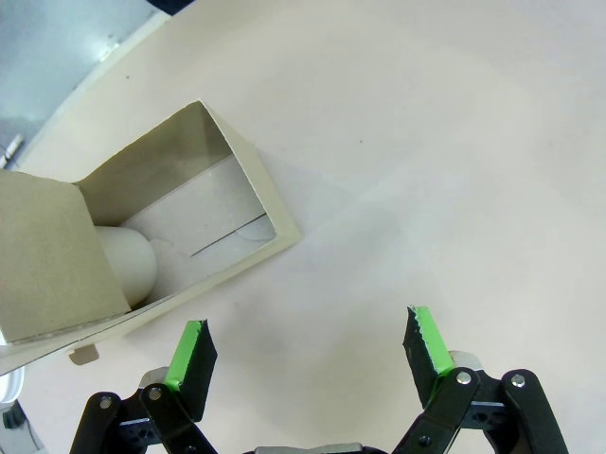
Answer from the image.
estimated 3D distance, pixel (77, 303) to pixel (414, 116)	24.3 centimeters
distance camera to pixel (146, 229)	25.9 centimeters
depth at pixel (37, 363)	27.0 centimeters
